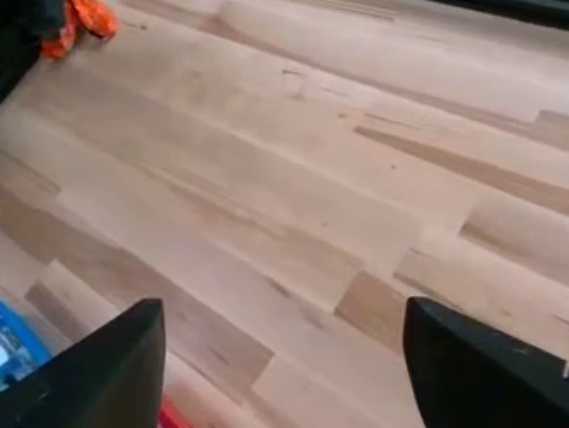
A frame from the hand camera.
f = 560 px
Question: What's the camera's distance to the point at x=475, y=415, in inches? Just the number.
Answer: 3.2

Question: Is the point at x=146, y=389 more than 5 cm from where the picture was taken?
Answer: Yes

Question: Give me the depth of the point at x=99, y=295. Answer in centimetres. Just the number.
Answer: 45.5

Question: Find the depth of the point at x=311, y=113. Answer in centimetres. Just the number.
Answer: 47.3

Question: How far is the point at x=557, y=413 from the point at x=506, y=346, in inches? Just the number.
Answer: 0.8

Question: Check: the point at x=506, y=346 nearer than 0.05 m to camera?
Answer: No

